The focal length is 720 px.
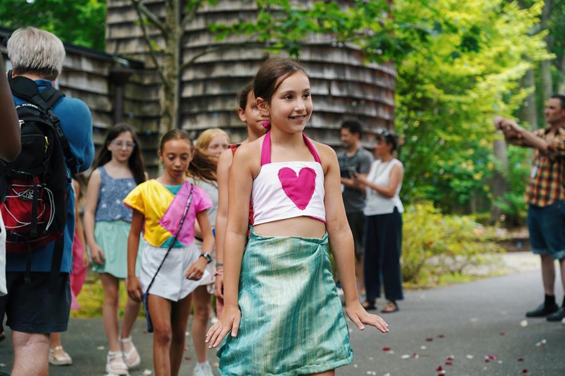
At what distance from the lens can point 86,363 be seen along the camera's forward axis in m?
5.70

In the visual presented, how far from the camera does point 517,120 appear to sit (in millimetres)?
25734

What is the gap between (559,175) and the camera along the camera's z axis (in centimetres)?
721

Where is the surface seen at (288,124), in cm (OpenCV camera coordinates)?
(3, -27, 310)

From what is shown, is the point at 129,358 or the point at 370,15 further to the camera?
the point at 370,15

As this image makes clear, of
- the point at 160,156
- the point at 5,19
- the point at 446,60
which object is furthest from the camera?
the point at 5,19

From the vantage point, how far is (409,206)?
1362cm

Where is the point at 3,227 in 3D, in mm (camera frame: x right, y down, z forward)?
(-976, 138, 2506)

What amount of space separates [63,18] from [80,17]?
571 mm

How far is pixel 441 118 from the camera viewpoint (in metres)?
17.1

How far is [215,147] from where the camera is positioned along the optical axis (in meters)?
5.78

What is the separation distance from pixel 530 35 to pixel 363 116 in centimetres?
1362

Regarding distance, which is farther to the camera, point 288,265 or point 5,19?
point 5,19

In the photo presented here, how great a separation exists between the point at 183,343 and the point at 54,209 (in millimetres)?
1550

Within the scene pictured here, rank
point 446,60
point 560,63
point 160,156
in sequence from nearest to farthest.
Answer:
point 160,156 < point 446,60 < point 560,63

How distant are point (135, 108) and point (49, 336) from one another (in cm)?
857

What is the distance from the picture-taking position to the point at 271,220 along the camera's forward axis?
3.05 meters

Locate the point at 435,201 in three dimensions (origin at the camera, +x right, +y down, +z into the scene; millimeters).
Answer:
(5418, 488, 25297)

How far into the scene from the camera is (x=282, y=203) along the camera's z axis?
10.0 ft

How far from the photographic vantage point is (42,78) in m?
3.61

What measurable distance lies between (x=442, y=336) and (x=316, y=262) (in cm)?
421

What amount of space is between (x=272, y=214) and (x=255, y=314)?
0.43 meters

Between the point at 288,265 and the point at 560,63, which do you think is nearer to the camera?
the point at 288,265
